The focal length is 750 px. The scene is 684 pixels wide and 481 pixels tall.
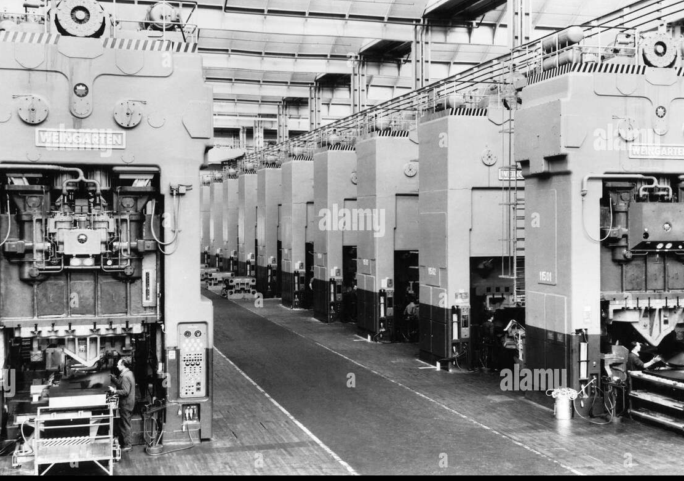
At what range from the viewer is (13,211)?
9.47 metres

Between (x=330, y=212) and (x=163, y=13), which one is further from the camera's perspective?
(x=330, y=212)

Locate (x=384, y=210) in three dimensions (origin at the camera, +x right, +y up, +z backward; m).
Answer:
(1.01, 0.71, -17.95)

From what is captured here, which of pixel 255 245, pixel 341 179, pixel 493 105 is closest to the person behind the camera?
pixel 493 105

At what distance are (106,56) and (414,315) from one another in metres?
10.8

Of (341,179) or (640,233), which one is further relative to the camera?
(341,179)

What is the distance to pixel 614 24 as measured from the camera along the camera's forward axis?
16202 mm

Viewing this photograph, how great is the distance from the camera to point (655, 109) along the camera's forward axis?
10879 millimetres

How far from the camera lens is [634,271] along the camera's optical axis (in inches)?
440

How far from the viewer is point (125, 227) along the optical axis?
9.67 m

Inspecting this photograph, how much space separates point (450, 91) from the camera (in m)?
20.7

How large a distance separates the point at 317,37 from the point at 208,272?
14.9 metres

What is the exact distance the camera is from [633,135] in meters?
10.8

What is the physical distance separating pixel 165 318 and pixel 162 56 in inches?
131

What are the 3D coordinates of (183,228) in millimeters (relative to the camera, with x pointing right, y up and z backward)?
(-2032, 149, -9671)

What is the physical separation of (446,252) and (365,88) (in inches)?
469

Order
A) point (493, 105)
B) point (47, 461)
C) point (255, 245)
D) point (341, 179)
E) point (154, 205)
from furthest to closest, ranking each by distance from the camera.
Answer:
point (255, 245) → point (341, 179) → point (493, 105) → point (154, 205) → point (47, 461)

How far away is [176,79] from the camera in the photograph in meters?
9.62

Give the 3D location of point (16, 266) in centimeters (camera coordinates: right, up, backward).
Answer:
(-407, -33, -945)

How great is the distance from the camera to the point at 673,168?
10982mm

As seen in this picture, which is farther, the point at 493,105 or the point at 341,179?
the point at 341,179

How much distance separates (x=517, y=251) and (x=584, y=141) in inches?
163

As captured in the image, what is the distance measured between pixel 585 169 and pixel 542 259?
5.27 ft
